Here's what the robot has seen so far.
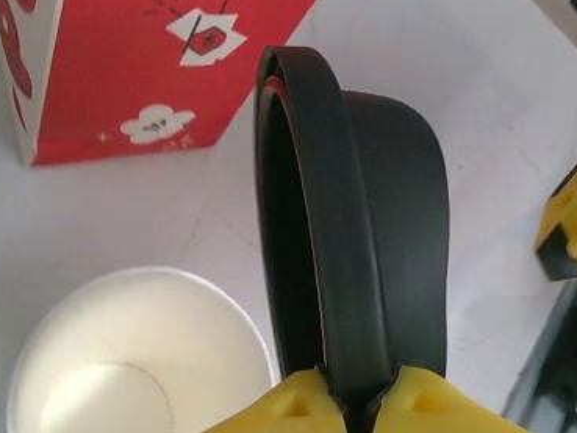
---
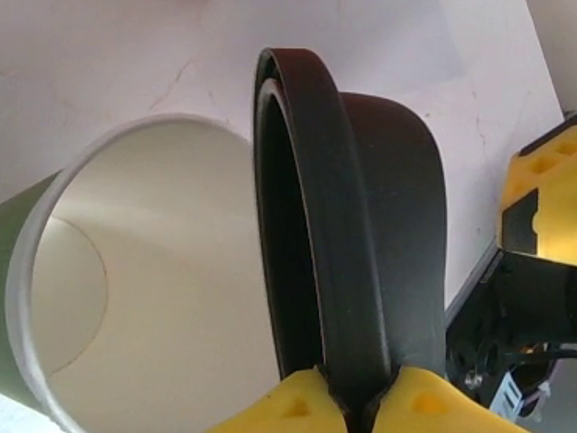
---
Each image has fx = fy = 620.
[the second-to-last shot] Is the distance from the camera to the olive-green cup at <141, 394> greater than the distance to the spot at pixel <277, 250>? Yep.
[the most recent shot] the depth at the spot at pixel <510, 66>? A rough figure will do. 56 cm.
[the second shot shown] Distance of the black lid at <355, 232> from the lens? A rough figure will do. 8 cm.
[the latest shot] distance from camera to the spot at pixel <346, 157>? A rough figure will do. 9 cm.
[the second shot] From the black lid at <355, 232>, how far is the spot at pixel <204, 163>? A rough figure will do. 11 cm.
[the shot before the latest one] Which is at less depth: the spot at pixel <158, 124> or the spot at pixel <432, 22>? The spot at pixel <158, 124>.
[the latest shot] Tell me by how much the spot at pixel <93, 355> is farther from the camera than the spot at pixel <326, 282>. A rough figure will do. 17 cm.
